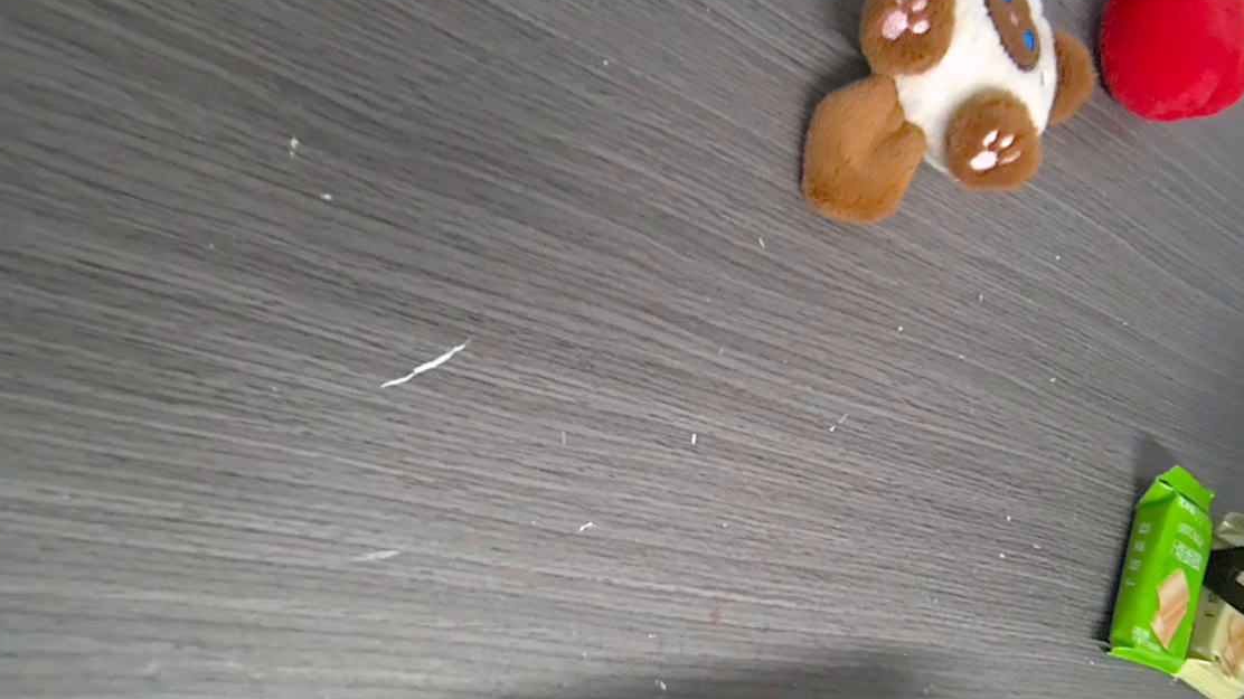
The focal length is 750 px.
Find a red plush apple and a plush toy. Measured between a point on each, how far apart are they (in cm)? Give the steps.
Red plush apple: at (1176, 36), depth ~ 29.7 cm
Plush toy: at (960, 102), depth ~ 23.7 cm
Offset in the image plane ~ 12.5 cm
Depth offset = 29.7 - 23.7 = 6.0 cm
Straight-line distance = sqrt(offset in the image plane**2 + depth offset**2) = sqrt(12.5**2 + 6.0**2) = 13.9 cm
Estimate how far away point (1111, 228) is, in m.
0.327
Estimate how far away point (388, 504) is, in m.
0.189
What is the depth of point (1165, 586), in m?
0.326
